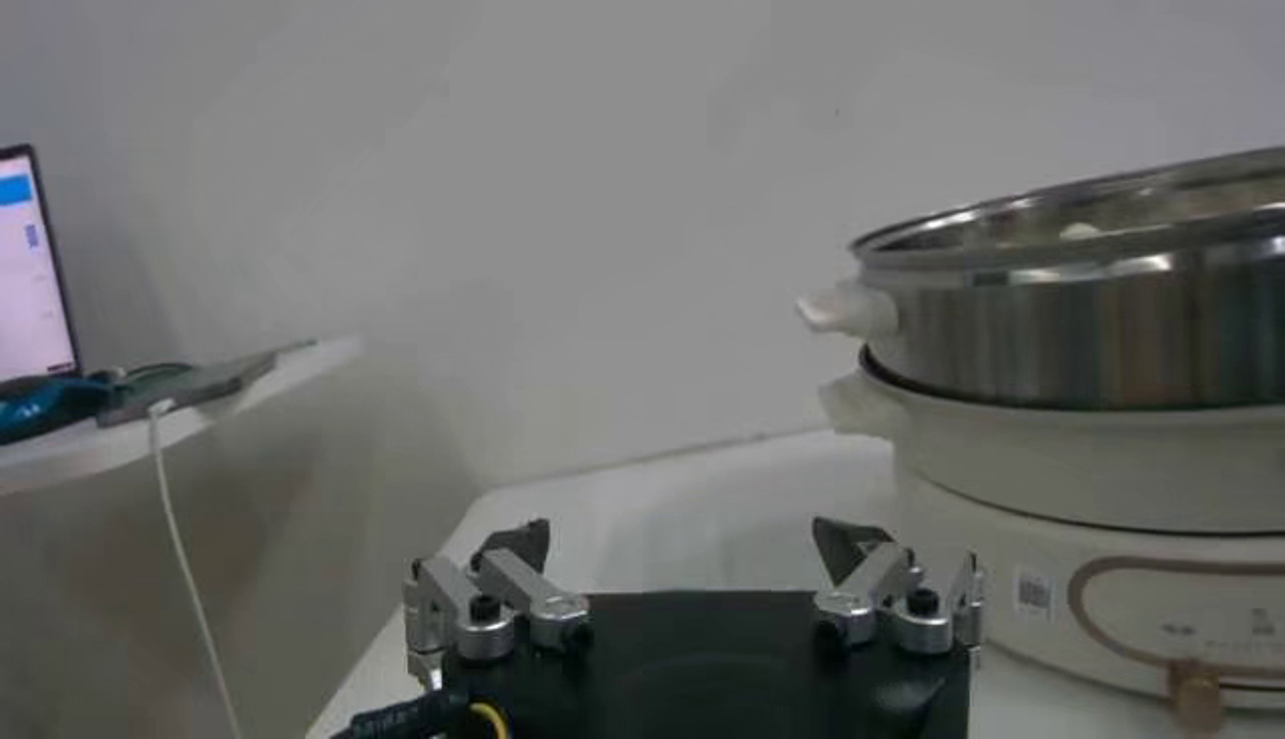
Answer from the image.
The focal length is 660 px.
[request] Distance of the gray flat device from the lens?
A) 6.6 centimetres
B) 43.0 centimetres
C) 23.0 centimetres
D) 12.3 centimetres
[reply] B
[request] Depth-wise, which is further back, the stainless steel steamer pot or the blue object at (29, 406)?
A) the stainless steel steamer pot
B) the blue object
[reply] B
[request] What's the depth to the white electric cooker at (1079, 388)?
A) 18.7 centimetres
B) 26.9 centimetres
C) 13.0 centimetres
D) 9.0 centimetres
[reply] B
